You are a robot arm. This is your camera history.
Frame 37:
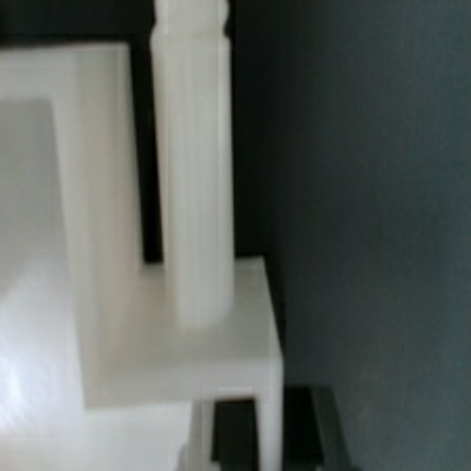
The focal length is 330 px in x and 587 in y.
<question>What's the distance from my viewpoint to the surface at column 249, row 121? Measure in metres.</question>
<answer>0.082m</answer>
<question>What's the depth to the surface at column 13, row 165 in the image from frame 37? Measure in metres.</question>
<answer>0.077m</answer>
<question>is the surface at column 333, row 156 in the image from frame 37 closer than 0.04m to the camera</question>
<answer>no</answer>
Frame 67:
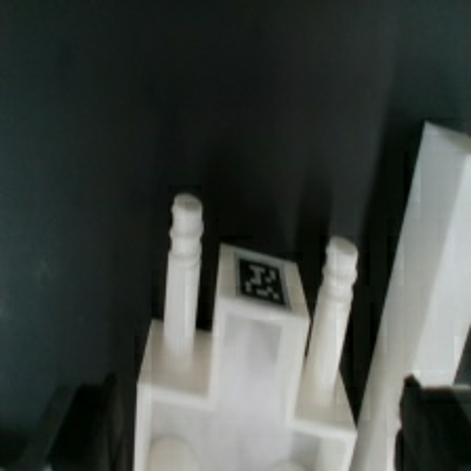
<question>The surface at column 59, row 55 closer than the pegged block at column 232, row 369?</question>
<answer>yes</answer>
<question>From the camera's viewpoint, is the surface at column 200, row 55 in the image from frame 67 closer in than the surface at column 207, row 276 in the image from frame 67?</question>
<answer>yes</answer>
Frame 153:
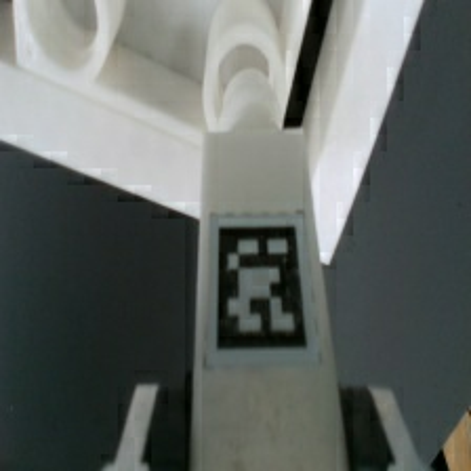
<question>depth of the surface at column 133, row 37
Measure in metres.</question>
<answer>0.147m</answer>
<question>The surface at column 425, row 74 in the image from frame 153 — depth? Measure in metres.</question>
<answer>0.157m</answer>
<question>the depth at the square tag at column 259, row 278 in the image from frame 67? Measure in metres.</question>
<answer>0.151m</answer>
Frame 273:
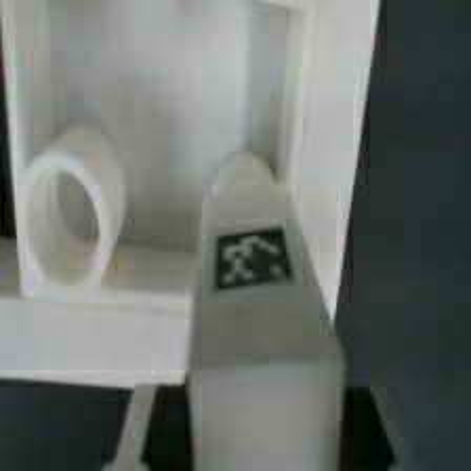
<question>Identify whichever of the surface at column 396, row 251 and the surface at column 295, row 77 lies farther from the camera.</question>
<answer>the surface at column 396, row 251</answer>
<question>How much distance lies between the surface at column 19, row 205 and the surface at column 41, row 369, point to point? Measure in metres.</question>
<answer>0.038m</answer>
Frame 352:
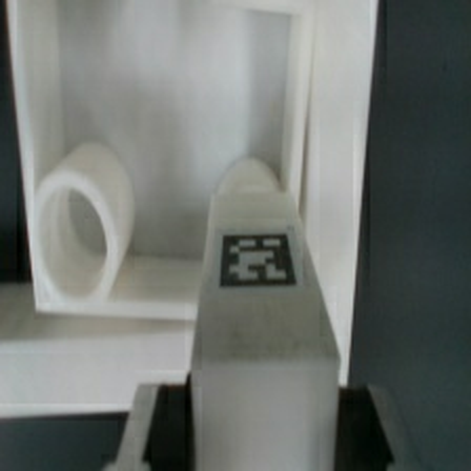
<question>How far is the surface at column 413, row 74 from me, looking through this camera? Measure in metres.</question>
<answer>0.146m</answer>
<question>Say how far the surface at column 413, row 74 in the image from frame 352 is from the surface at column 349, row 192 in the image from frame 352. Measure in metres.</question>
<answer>0.050m</answer>
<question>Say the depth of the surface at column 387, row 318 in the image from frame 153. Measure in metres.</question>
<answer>0.212m</answer>
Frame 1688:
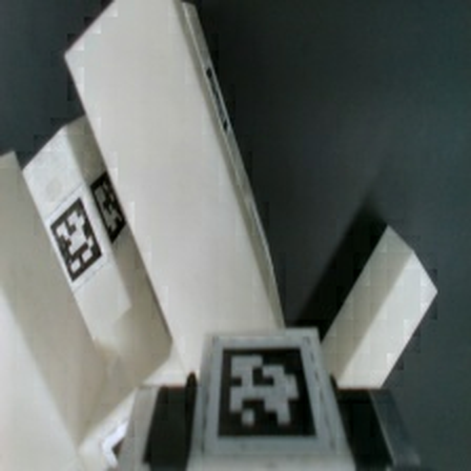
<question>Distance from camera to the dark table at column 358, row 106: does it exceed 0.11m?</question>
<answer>yes</answer>
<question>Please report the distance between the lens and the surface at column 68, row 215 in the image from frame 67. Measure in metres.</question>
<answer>0.157m</answer>
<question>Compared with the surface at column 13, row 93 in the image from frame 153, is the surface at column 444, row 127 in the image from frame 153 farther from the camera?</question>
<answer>yes</answer>
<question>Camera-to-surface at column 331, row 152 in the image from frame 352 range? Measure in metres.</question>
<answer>0.123m</answer>
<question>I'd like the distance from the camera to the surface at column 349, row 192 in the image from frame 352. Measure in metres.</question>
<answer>0.126m</answer>
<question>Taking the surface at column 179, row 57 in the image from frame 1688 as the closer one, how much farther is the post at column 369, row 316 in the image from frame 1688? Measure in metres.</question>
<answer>0.096m</answer>
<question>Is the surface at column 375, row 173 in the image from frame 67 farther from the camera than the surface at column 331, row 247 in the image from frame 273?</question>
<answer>yes</answer>
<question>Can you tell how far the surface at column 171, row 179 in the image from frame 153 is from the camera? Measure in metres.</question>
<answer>0.142m</answer>
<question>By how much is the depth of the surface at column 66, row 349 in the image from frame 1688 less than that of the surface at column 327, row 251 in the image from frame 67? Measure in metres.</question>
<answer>0.030m</answer>
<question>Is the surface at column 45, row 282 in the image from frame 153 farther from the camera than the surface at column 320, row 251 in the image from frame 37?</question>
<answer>yes</answer>
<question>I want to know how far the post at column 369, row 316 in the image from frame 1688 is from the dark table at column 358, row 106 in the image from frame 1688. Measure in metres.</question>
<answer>0.069m</answer>
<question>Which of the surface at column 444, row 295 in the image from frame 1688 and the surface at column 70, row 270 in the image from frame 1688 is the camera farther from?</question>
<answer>the surface at column 444, row 295 in the image from frame 1688</answer>
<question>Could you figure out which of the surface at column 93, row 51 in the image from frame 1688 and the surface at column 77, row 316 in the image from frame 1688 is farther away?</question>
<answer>the surface at column 77, row 316 in the image from frame 1688</answer>
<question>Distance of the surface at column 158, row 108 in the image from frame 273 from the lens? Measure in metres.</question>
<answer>0.141m</answer>
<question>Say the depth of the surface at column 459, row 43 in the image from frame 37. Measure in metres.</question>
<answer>0.081m</answer>
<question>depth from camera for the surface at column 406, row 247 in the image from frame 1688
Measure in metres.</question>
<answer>0.182m</answer>
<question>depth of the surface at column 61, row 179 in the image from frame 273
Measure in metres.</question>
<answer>0.143m</answer>
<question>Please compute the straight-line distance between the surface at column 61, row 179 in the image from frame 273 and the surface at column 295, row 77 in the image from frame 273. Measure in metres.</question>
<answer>0.101m</answer>
